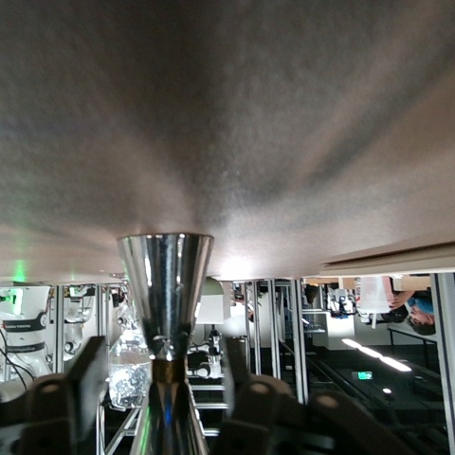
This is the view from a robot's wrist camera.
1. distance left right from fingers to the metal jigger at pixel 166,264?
0.3 cm right
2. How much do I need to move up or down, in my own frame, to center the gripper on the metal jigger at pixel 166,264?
5.2 cm up
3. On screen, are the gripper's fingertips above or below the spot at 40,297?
below
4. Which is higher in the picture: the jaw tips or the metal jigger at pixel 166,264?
the metal jigger at pixel 166,264
